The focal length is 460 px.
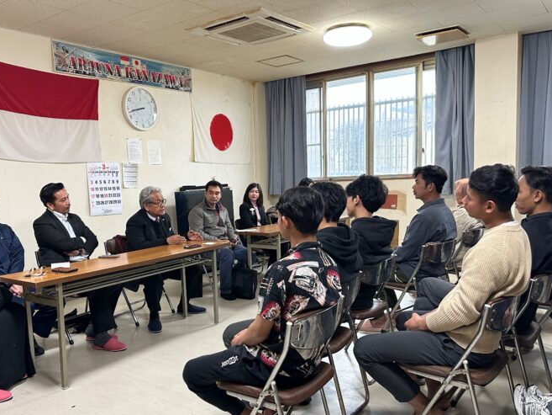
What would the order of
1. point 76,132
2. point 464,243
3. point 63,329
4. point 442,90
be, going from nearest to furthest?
1. point 63,329
2. point 464,243
3. point 76,132
4. point 442,90

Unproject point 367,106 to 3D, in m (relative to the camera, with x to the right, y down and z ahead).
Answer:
(1.28, -1.42, 6.52)

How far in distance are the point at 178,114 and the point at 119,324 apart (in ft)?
9.94

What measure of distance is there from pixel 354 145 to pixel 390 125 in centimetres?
57

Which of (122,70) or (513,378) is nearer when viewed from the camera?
(513,378)

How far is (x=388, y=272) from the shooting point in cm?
277

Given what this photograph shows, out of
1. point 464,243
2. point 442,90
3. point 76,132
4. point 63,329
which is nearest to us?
point 63,329

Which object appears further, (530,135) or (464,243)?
(530,135)

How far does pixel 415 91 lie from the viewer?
20.2 feet

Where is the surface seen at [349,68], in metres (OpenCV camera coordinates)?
(1.04, -1.97, 6.55)

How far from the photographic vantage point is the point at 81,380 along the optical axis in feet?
9.04

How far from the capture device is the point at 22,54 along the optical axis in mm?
4227

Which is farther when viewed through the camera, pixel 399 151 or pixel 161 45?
pixel 399 151

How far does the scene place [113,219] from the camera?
5.11 meters

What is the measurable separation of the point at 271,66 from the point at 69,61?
8.56ft

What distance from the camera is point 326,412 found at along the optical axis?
2.08m

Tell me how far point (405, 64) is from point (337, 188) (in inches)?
168

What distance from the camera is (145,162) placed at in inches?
216

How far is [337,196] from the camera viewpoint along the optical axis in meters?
2.46

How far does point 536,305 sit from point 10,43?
4655mm

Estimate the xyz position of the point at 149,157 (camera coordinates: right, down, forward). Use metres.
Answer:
(-1.56, -0.61, 5.53)

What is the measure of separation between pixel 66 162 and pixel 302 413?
11.8ft

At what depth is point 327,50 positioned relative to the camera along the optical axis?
5450 mm
